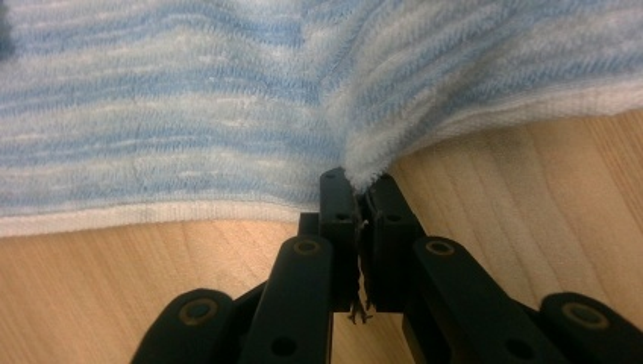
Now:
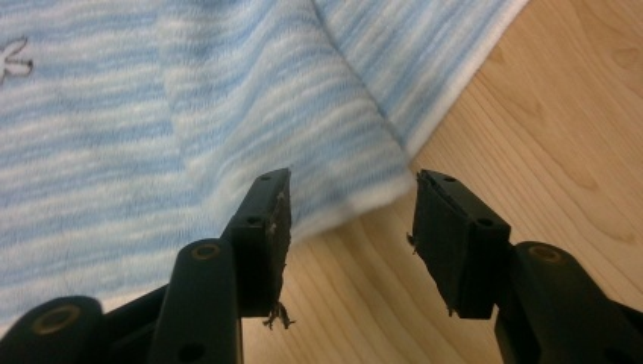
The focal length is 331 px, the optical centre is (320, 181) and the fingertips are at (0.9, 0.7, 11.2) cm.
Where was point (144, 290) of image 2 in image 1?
[239, 201]
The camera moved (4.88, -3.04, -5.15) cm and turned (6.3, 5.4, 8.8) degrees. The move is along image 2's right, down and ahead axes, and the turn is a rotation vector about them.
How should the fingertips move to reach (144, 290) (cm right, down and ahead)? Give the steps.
In image 1: (239, 201)
Lens distortion: small
With the camera's turn undone = (239, 201) rotated by (-6.3, -5.4, -8.8) degrees = (211, 254)
Shift in x = 211 - 144 = 67 px
Pixels from centre = 211 - 320 = -109 px
Depth = (focal length * move right - pixels from centre * move ahead) / shift = (331 * 4.88 - (-109) * (-5.15)) / 67 = (1615.28 - 561.35) / 67 = 1053.93 / 67 = 15.7 cm
Right of the camera = (x - centre x) * depth / focal length = (144 - 320) * 15.7 / 331 = -8.3 cm
Down from the camera = (y - centre y) * depth / focal length = (290 - 181) * 15.7 / 331 = 5.2 cm
From the fingertips = (right, down, depth) - fingertips = (-8.3, 5.2, 15.7) - (0.9, 0.7, 11.2) = (-9.2, 4.5, 4.5) cm
Would the fingertips close on that exact spot? no
